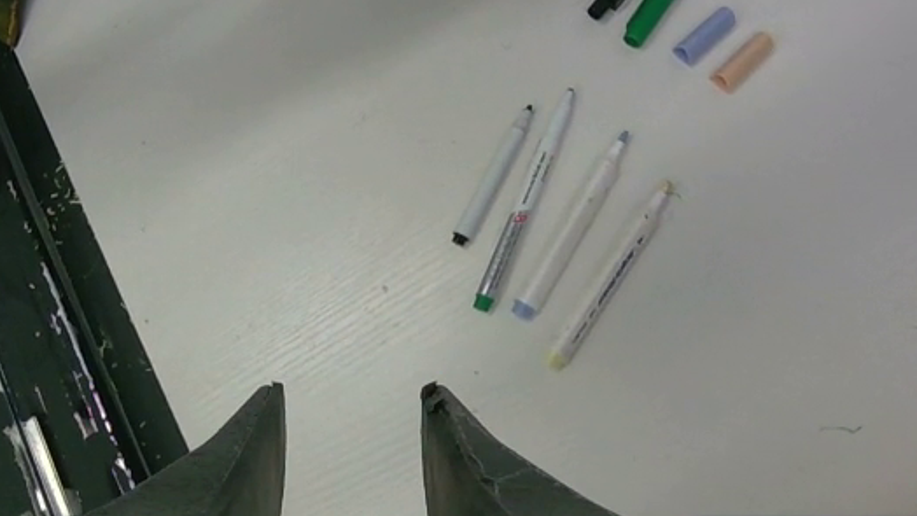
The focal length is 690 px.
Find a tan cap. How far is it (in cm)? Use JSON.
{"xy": [756, 51], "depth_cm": 34.3}
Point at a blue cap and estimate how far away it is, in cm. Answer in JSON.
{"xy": [718, 25], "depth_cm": 34.8}
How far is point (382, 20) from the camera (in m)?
0.411
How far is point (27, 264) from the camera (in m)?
0.458
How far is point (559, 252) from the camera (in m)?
0.353
